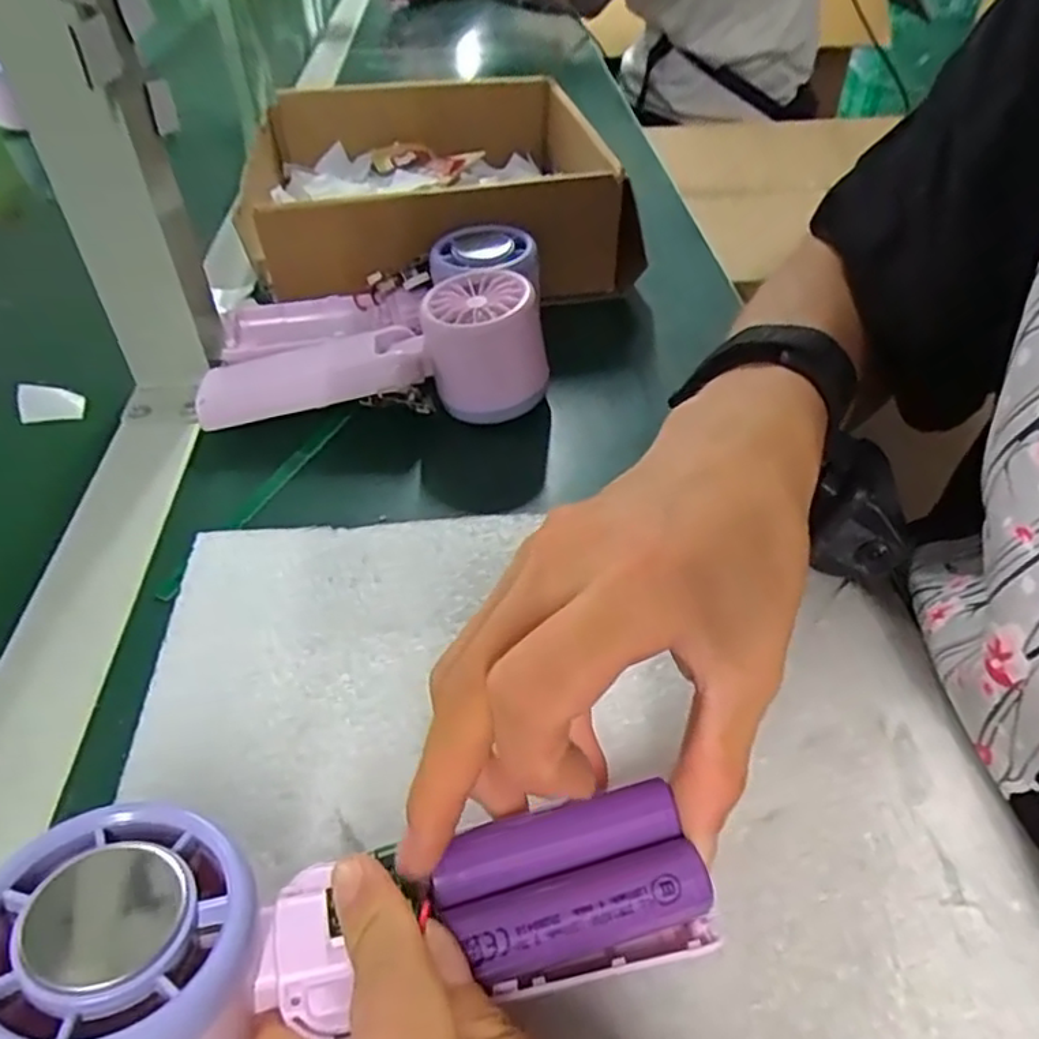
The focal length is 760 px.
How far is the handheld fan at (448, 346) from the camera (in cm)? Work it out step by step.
Edge pixels: (204, 374), (549, 366)
Real size ≈ 16.3 cm
Apparent size = √((549 - 204)² + (374 - 366)²) = 345 px
Distance from the camera = focal length × real size / apparent size = 760 × 16.3 / 345 = 35.9 cm
